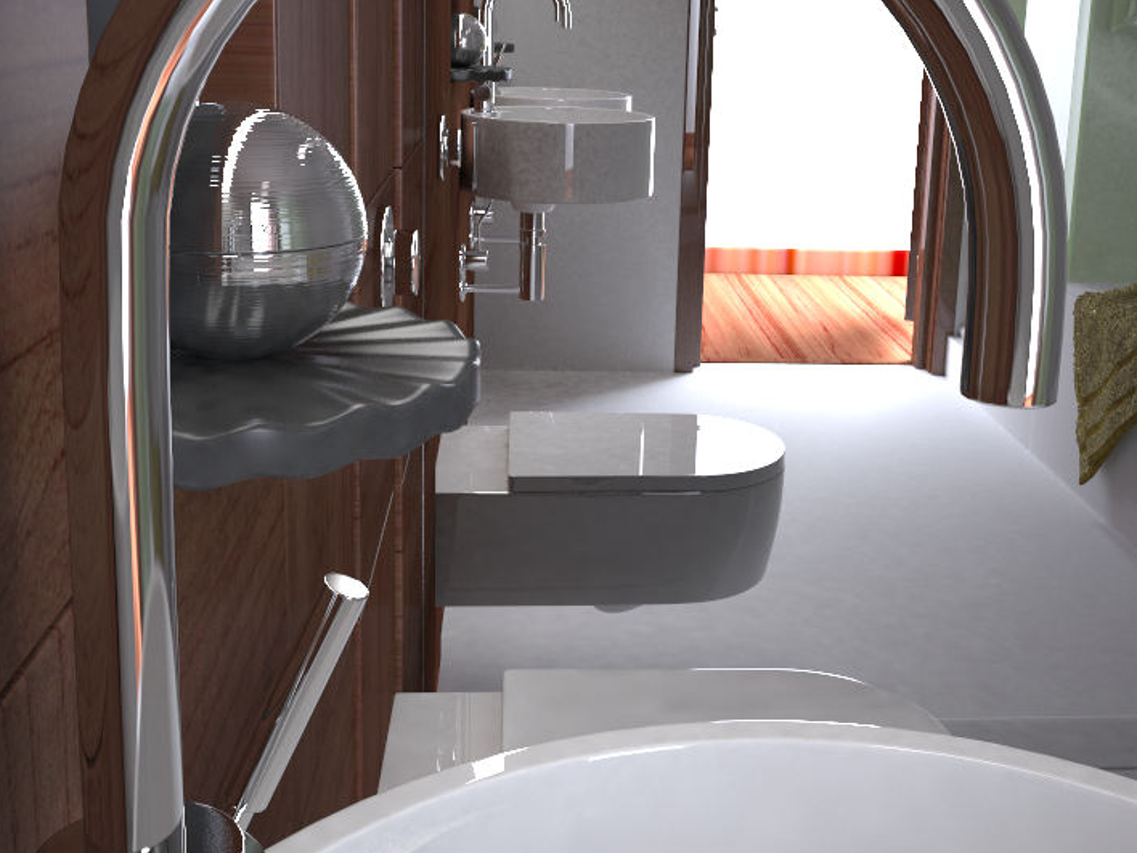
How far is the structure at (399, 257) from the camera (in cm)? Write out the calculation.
Opposite edges: (390, 206), (393, 306)
Physical size ≈ 8.6 cm
Size in pixels = √((393 - 390)² + (306 - 206)²) = 100 px
Focal length ≈ 1420 px
Depth = focal length · physical size / size in pixels = 1420 · 8.6 / 100 = 122.1 cm
